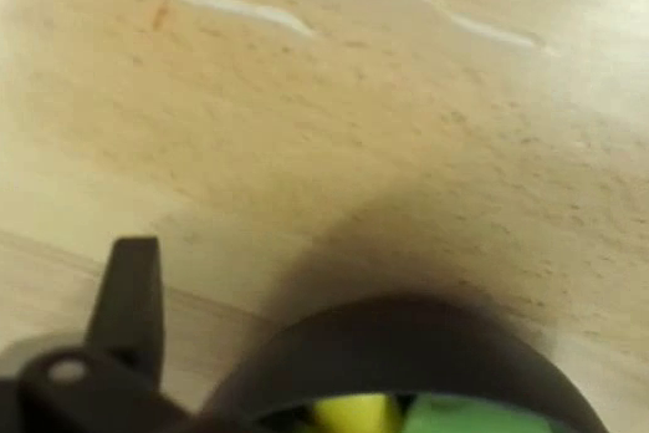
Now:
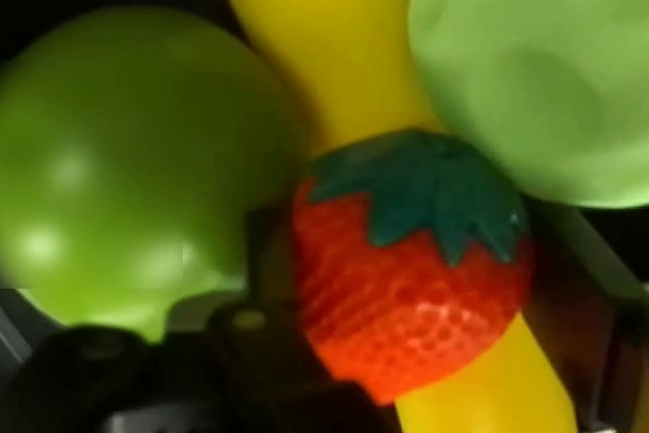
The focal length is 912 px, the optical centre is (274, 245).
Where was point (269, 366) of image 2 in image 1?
on the gripper
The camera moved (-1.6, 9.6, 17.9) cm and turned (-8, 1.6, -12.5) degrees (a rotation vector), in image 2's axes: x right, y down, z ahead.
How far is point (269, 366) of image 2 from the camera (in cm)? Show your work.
Same point in image 1: it moves with the camera, so can't triangulate
Depth by eye ≈ 11.3 cm
